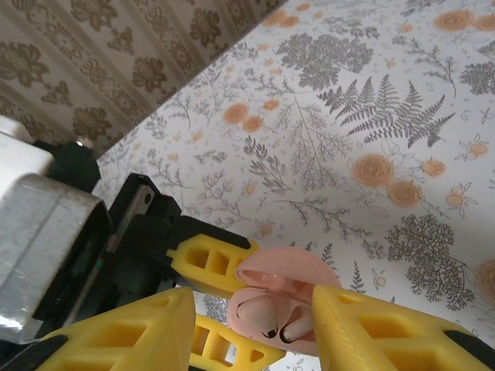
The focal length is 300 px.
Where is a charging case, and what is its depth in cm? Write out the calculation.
Pixel: (284, 273)
Edge pixels: (266, 344), (298, 248)
Size in pixels = √((298 − 266)² + (344 − 248)²) = 101 px
True size ≈ 4.2 cm
Distance = focal length × true size / size in pixels = 300 × 4.2 / 101 = 12.5 cm
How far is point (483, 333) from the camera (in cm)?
22.4
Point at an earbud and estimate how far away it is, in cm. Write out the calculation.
Pixel: (258, 311)
Edge pixels: (245, 301), (276, 323)
Size in pixels = √((276 − 245)² + (323 − 301)²) = 38 px
True size ≈ 1.6 cm
Distance = focal length × true size / size in pixels = 300 × 1.6 / 38 = 12.6 cm
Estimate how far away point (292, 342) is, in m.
0.123
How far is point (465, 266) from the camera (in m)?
0.249
